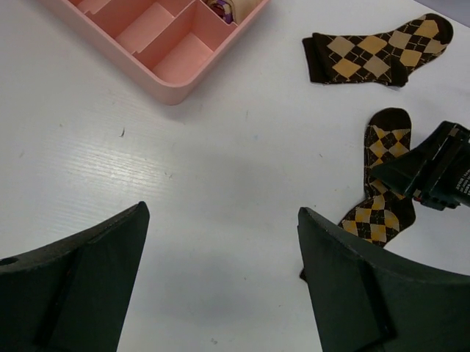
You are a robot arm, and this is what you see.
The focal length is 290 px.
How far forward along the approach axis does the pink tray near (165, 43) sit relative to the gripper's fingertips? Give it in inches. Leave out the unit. 10
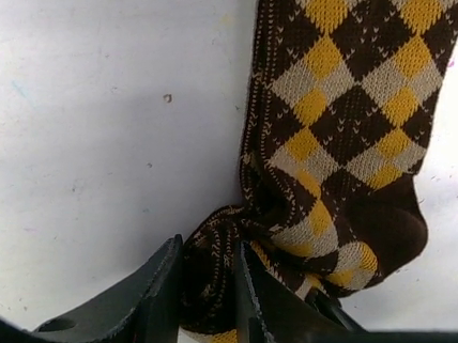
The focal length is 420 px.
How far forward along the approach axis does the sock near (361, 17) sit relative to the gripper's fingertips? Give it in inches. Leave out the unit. 2
